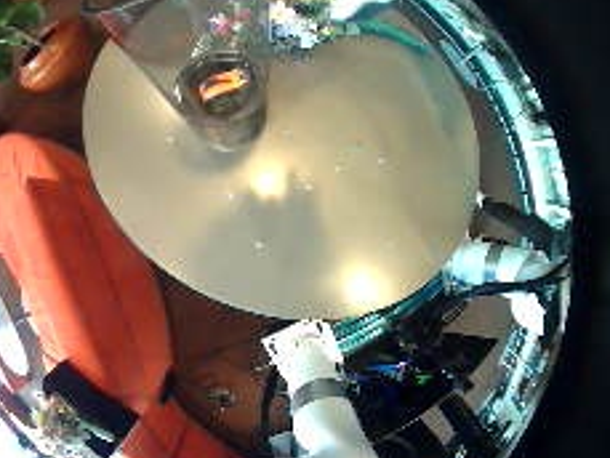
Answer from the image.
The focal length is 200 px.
How far off is the surface at [35, 195] from whoever took this picture (millimetres)? -> Roughly 248 millimetres
How much distance separates the camera from the surface at [185, 382] (millimetres)? -> Roughly 925 millimetres
From the camera, how far is the surface at [246, 91] (millimetres)? -> Roughly 170 millimetres
Range to the surface at [336, 232] (millimetres)? -> Roughly 329 millimetres
Of the surface at [107, 232] and the surface at [217, 392], which sits deeper in the scene? -> The surface at [217, 392]
What distance separates the surface at [139, 187] from the camera (millimetres)? -> Roughly 246 millimetres
